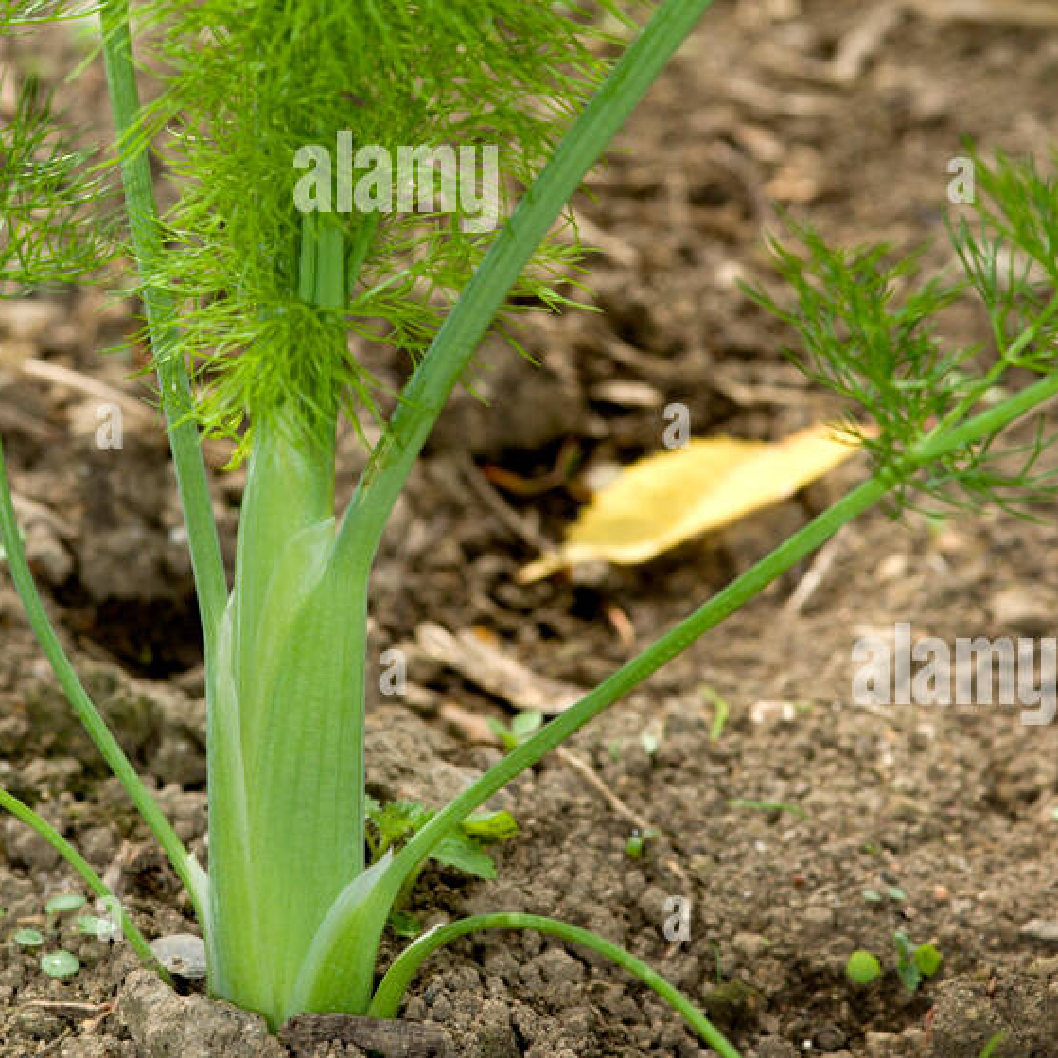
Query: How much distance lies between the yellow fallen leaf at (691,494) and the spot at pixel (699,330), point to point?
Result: The distance is about 0.079 m.
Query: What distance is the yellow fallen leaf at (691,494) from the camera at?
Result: Around 0.687 m.
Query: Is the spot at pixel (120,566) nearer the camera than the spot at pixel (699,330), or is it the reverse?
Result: The spot at pixel (120,566), it seems.
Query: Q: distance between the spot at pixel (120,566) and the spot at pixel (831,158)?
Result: Looks like 0.256 m.
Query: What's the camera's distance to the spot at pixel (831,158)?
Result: The camera is 0.824 m from the spot at pixel (831,158).
